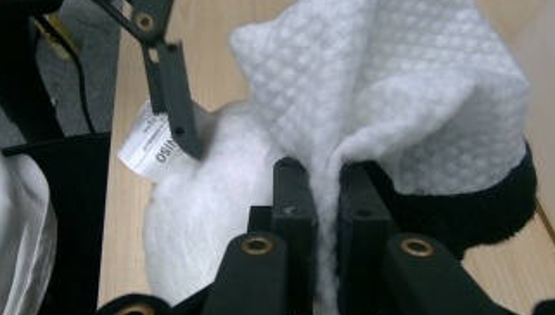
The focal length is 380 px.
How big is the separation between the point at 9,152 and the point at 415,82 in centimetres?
58.3

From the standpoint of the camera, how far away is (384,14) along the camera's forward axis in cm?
9.0

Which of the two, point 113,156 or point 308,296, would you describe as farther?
point 113,156

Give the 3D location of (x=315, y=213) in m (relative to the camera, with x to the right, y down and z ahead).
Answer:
(0.008, 0.012, 0.082)

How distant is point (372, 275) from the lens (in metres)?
0.077

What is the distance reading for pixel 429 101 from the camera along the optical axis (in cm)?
8.6

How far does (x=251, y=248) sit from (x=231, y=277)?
0.010 metres

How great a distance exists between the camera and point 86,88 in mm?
1170

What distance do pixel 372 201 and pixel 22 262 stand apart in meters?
0.368

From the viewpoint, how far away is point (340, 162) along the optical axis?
0.091 m

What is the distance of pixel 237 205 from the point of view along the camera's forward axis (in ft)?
0.387

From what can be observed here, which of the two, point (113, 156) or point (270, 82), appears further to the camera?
point (113, 156)

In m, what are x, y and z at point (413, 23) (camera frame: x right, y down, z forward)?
(0.034, -0.033, 0.093)

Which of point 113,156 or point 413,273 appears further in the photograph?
point 113,156

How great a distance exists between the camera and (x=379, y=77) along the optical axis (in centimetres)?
9.4

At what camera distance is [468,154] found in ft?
0.333
